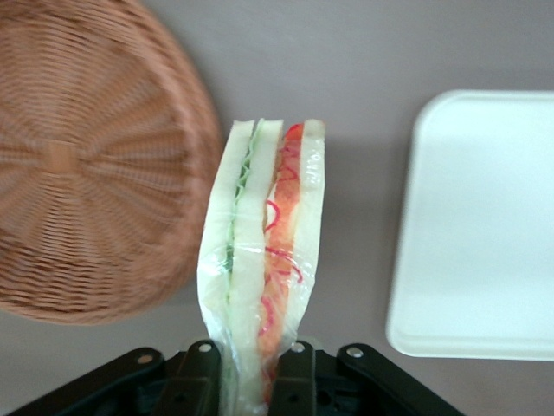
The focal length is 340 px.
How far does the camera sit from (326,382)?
0.106 m

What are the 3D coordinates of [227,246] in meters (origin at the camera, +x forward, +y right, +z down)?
(0.122, -0.019, 0.012)

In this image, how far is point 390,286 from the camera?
34.0 cm

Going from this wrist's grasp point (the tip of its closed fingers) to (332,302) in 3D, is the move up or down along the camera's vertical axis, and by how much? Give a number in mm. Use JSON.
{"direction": "down", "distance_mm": 42}

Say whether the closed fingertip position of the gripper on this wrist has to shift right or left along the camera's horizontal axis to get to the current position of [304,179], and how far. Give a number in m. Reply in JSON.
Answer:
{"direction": "right", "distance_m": 0.022}

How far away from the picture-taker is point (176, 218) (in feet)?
1.002

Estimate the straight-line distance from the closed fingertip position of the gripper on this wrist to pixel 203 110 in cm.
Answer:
14.9

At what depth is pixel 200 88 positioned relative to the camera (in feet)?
0.761

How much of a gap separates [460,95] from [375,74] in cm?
7.4

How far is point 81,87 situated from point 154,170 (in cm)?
8.6

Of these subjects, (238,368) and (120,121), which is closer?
(238,368)

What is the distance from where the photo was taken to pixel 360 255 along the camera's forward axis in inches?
13.00

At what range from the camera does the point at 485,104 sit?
0.916 ft

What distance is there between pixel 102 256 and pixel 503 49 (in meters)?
0.396

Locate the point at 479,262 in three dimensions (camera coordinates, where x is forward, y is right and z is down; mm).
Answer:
(327, 196, 49)

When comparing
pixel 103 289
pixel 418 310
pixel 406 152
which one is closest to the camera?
pixel 406 152

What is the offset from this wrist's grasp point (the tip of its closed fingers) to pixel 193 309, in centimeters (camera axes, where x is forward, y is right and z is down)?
(19.3, -7.9, 5.1)

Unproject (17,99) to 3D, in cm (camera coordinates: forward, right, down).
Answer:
(27.9, -21.8, -9.4)

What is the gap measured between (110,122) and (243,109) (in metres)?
0.112

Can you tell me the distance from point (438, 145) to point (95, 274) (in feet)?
1.123

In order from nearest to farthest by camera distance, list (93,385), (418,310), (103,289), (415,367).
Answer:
(93,385)
(103,289)
(418,310)
(415,367)

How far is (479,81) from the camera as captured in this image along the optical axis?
0.274m

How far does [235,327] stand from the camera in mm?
113

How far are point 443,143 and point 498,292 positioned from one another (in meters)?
0.168

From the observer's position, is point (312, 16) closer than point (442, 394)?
Yes

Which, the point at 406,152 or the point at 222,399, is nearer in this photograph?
the point at 222,399

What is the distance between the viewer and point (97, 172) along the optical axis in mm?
296
